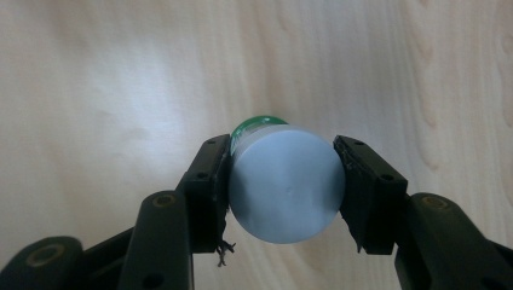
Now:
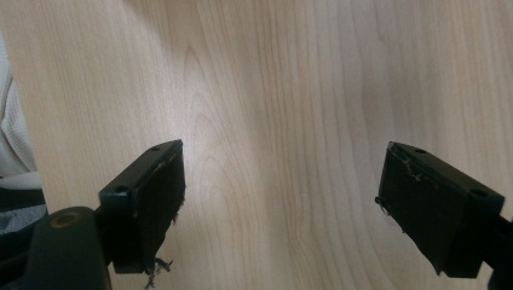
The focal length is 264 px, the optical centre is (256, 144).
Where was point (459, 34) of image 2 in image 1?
[360, 22]
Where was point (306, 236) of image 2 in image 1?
hidden
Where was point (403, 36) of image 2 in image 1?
[305, 24]
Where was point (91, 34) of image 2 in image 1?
out of view
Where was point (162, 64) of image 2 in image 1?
[51, 58]
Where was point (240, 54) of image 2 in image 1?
[135, 46]
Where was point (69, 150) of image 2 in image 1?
out of view
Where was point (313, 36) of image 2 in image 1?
[212, 25]
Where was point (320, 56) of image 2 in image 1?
[220, 46]
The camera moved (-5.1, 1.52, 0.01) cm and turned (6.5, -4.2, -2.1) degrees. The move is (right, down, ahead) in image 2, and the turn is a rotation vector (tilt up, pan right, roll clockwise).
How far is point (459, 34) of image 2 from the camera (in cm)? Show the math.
Same point in image 1: (360, 22)
Lens distortion: small
With the camera's turn undone = (360, 22) rotated by (-6.5, 4.2, 2.1) degrees = (382, 58)
Shift in x = 382 - 459 = -77 px
Pixels from centre = 382 - 256 = 126 px
Depth = (focal length * move right - pixels from centre * move ahead) / shift = (264 * (-5.1) - 126 * 0.01) / (-77) = (-1346.4 - 1.26) / (-77) = -1347.66 / (-77) = 17.5 cm
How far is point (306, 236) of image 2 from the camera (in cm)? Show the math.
Same point in image 1: hidden, so can't triangulate
Depth ~ 19.0 cm
